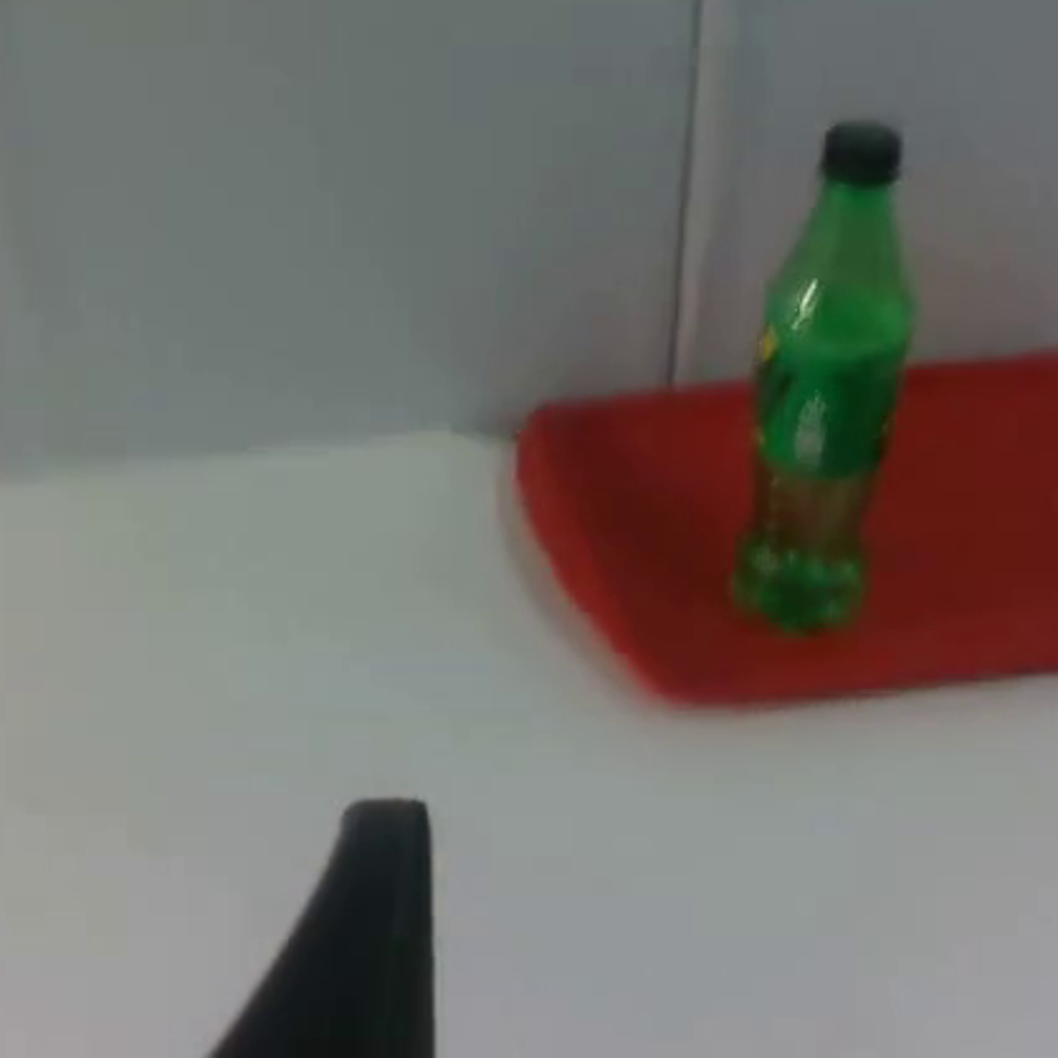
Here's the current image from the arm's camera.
Would you mind estimating how wide the dark cap is?

2.8 cm.

how far the dark cap at (861, 148) from the bottle at (839, 310)

6.5 cm.

Can you estimate how wide the bottle actually is?

5.7 cm.

Of the red tray and the bottle, which has the smaller depth?

The bottle.

